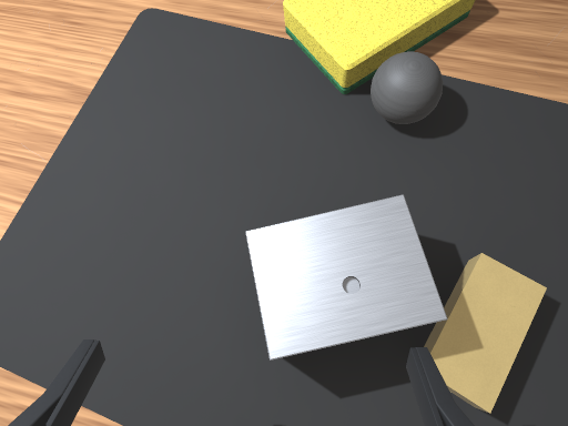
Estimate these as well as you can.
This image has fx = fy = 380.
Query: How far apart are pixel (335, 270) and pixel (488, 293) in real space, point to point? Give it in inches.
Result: 3.4 in
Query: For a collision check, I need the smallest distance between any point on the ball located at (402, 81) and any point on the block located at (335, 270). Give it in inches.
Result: 2.5 in
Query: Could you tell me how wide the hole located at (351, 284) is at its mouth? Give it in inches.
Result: 0.3 in
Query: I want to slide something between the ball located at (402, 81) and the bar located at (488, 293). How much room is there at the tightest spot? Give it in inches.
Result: 3.4 in
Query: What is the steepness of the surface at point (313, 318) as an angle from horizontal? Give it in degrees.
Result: 0 deg
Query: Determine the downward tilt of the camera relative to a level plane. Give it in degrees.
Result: 70 deg
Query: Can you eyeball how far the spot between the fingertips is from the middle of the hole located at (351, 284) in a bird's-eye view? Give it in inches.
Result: 1.8 in
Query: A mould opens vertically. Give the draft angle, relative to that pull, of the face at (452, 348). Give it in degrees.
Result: 90 deg
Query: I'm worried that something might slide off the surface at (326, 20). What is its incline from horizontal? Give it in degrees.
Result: 0 deg
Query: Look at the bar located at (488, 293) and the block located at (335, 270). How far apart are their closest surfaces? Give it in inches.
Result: 0.3 in
